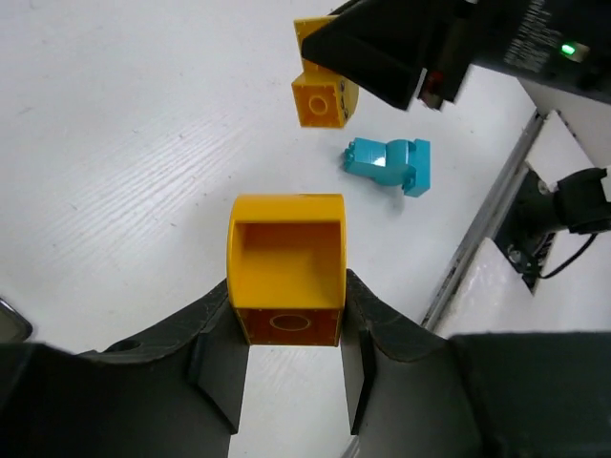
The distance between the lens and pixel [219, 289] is 0.117 meters.
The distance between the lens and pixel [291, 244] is 0.120 meters.
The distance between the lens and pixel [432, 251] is 0.501 meters.
